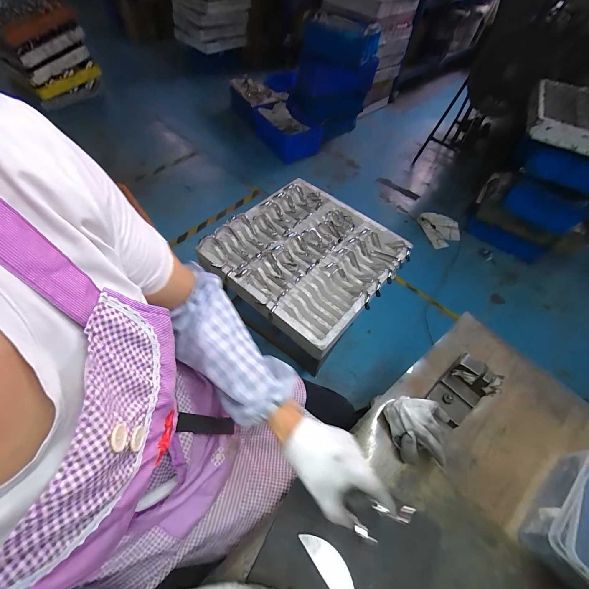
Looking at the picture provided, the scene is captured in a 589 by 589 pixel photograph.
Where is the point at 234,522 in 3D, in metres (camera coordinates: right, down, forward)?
(-0.090, 0.345, 0.435)

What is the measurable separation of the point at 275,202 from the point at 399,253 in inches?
20.23

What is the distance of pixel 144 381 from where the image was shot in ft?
0.873

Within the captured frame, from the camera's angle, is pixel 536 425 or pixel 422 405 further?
pixel 536 425

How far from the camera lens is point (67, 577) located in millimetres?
227

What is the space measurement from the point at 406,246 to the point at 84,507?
1076 mm

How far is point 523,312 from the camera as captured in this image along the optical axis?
1.744 meters

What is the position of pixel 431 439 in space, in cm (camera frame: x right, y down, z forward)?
(19.9, 21.0, 41.7)

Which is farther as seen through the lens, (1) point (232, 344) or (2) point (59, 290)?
(1) point (232, 344)

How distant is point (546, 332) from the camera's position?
173.9 centimetres

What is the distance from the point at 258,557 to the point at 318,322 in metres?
0.590

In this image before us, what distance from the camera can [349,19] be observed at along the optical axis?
1.933 metres

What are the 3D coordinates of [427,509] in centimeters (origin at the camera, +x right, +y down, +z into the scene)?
(19.5, 31.4, 42.1)

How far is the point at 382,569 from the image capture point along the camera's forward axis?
1.235ft

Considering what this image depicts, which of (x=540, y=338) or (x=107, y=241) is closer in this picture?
(x=107, y=241)

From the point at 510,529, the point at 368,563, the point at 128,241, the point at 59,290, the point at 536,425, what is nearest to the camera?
the point at 59,290

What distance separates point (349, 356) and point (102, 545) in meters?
1.342

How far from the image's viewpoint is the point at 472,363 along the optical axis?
0.480m

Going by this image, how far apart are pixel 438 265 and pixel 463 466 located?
167.2 centimetres

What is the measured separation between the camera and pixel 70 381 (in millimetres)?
210

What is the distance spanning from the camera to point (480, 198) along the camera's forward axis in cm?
194.2

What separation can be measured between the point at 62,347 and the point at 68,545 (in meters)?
0.148

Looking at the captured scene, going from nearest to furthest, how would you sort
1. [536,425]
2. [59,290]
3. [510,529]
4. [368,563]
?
[59,290]
[368,563]
[510,529]
[536,425]
